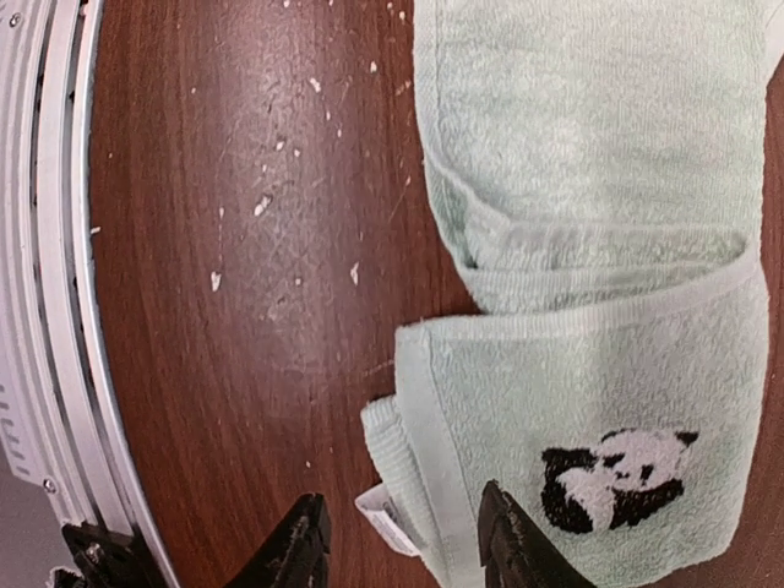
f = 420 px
- With x increasing rightward in the image, would sorting the list [the panda, the small white tag at (374, 502)] by ascending x leave it unchanged?
- no
- Which is nearer the right edge of the frame, the panda or the small white tag at (374, 502)?
- the panda
- Would the towel at (592, 129) sit on the right once the photo is rotated through 180 degrees?
- no
- Which half of the photo would a careless crop have to discard to lose the part of the towel at (592, 129), left or right?
- right
